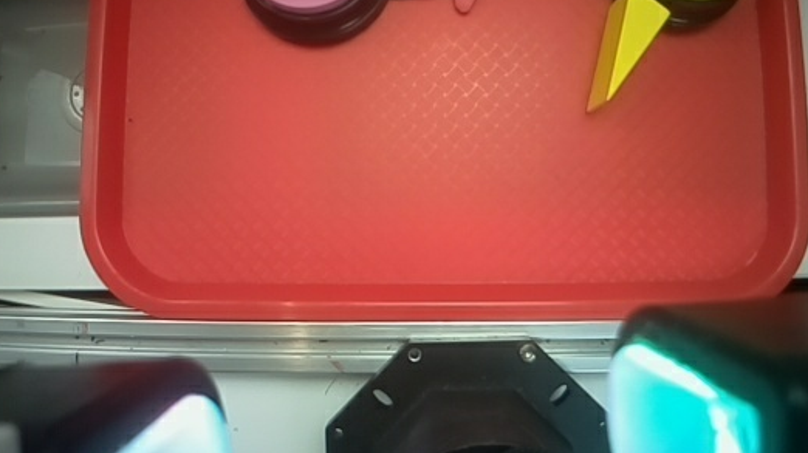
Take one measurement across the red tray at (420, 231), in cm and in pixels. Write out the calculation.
Physical span ≈ 41.4 cm
Edges: (87, 74), (802, 74)
Span in the image = 802 − 87 = 715 px
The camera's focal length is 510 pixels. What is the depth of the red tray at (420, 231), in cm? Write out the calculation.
Distance = focal length × physical span ÷ span in the image = 510 × 41.4 ÷ 715 = 29.5 cm
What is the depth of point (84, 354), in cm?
28.6
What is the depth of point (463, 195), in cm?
29.2
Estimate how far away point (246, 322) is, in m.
0.285
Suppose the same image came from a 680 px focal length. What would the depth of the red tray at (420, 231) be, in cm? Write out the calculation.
Distance = focal length × physical span ÷ span in the image = 680 × 41.4 ÷ 715 = 39.4 cm
